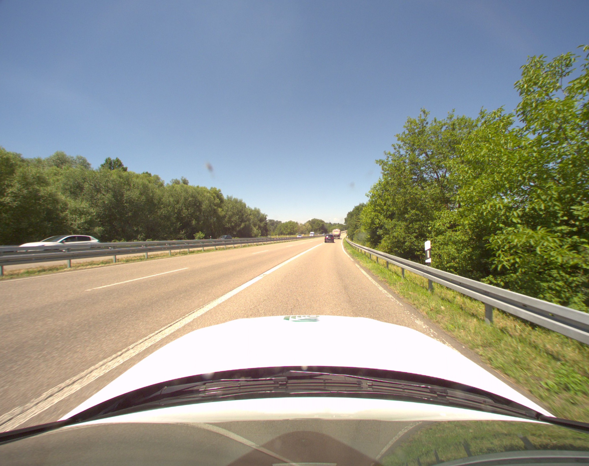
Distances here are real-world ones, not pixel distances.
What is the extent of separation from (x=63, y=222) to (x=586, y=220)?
38035mm

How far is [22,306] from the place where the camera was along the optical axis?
4.48m

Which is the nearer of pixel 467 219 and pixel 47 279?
pixel 467 219

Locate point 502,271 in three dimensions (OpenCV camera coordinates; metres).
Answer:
(4.86, 0.93, 5.25)

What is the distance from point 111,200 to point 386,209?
114 feet

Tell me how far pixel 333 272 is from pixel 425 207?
18.2 ft

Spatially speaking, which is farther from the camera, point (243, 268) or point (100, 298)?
point (243, 268)

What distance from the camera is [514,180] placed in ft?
16.9

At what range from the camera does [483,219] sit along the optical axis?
4936 mm

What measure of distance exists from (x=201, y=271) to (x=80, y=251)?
617 cm

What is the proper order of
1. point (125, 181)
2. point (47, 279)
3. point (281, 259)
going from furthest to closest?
point (125, 181) → point (281, 259) → point (47, 279)

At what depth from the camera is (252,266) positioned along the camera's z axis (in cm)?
1032

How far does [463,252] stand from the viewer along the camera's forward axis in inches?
225

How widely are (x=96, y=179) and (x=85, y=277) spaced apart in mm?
32177

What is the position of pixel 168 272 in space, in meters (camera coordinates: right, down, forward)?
(-4.96, 1.53, 8.37)

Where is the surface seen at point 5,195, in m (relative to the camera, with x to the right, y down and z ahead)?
(-24.19, -2.92, 18.17)

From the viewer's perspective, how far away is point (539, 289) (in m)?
3.97

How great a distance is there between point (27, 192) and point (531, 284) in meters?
31.8

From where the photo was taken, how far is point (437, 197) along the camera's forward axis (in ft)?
33.7

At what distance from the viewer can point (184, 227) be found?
1748 inches

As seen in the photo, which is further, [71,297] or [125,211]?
[125,211]

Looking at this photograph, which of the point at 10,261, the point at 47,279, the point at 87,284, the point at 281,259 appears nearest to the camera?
the point at 87,284

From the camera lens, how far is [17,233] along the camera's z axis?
63.5ft
